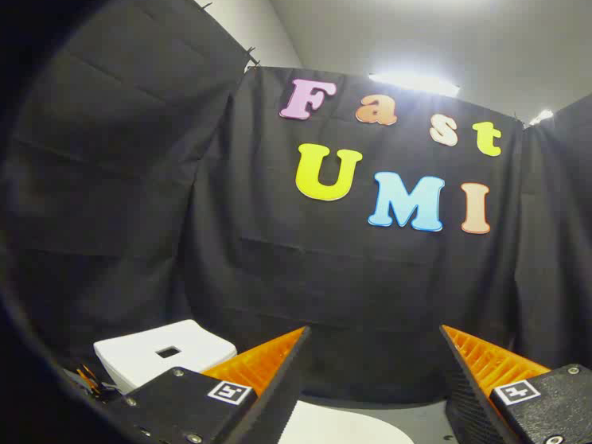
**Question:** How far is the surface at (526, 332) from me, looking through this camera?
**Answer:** 66.6 cm

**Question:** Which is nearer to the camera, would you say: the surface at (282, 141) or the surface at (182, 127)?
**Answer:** the surface at (182, 127)

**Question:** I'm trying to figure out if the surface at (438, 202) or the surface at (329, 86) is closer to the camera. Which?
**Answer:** the surface at (438, 202)

